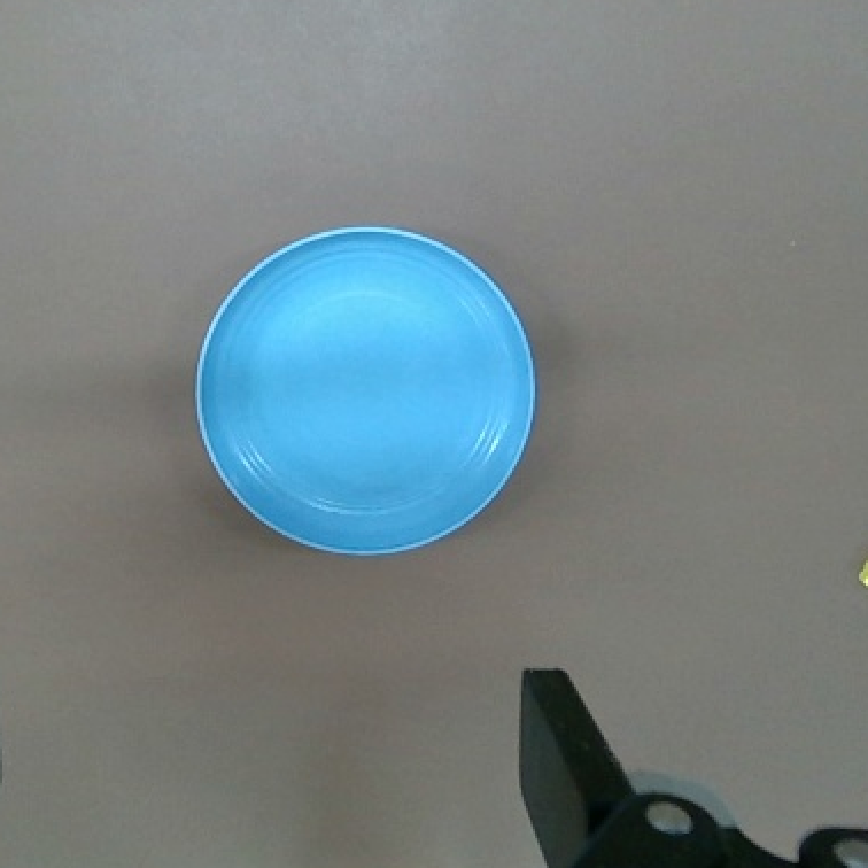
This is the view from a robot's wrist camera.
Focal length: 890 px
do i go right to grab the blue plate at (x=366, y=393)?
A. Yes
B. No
A. Yes
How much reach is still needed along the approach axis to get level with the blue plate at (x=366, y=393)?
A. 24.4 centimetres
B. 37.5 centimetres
B. 37.5 centimetres
